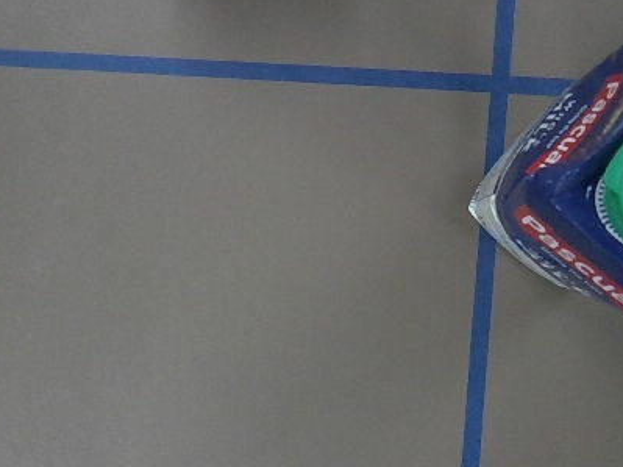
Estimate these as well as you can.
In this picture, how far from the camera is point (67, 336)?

About 43.1 centimeters from the camera.

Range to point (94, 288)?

I'd say 42.9 centimeters.

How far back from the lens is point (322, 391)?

It's 41.1 centimeters away.

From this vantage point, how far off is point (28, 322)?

43.4 centimeters, roughly.

